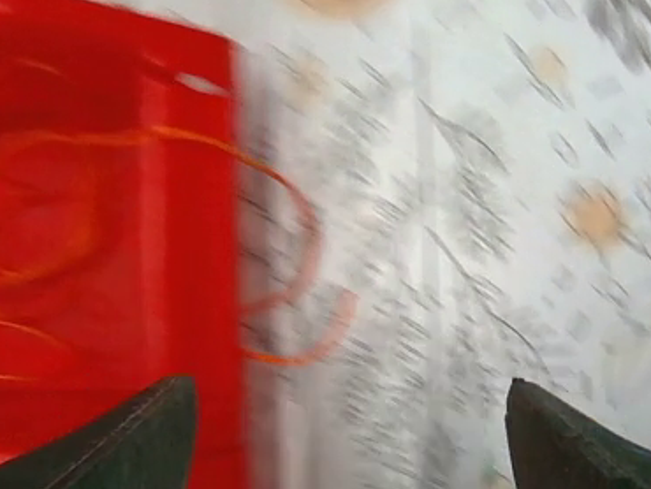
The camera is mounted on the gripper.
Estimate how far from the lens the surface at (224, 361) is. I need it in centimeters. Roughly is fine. 20 cm.
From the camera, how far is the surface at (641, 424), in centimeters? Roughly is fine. 20 cm.
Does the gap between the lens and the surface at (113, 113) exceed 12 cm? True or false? True.
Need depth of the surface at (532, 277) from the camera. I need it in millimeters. 213 mm.
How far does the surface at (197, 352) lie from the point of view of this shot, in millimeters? 196 mm.
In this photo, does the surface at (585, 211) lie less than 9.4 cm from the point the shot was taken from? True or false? False.
